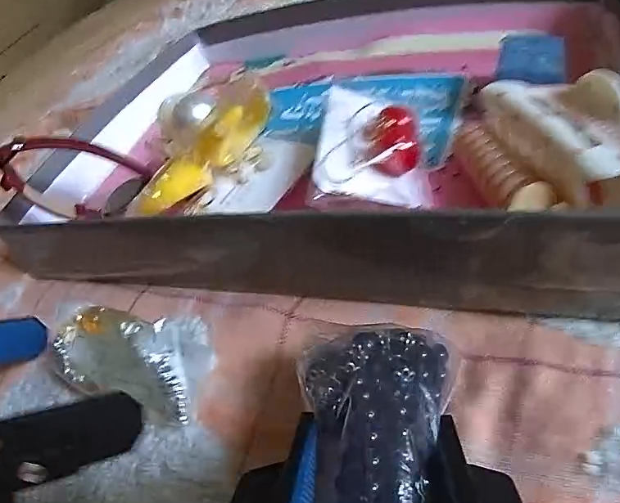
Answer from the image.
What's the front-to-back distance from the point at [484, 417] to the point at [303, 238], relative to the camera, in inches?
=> 1.0 inches
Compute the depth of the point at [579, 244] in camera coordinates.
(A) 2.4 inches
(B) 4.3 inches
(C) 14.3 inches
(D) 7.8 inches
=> B
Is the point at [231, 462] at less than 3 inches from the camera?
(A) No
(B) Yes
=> A
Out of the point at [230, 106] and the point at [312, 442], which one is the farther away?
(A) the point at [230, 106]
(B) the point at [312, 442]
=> A
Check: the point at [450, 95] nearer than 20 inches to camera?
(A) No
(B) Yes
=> B
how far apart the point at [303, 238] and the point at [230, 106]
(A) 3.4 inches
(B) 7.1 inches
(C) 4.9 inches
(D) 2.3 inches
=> A
